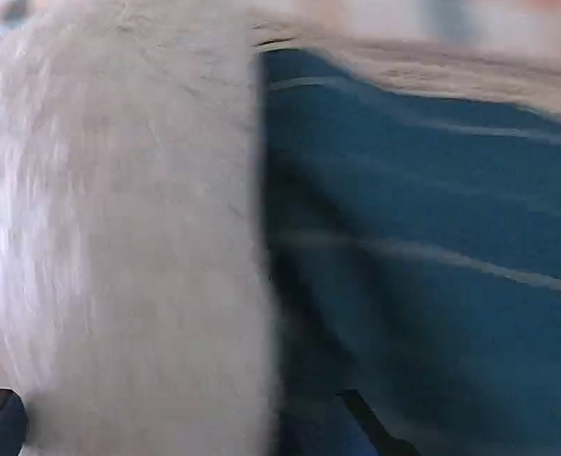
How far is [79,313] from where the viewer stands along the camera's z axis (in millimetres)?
99

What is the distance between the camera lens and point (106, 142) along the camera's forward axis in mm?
111

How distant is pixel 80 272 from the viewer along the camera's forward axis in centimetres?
10.1

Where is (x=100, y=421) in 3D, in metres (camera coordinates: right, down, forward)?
(-0.044, 0.049, 0.094)

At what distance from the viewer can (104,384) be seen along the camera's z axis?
0.096 m

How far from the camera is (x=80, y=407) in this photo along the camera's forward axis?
9.4cm

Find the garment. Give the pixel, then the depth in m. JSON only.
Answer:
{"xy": [51, 258], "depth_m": 0.100}

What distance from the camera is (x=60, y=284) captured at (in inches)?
3.91

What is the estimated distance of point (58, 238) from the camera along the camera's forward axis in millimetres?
101

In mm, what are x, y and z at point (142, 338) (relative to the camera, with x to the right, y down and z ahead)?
(-34, 27, 101)

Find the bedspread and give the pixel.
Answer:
(494, 334)

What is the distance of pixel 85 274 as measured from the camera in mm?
101
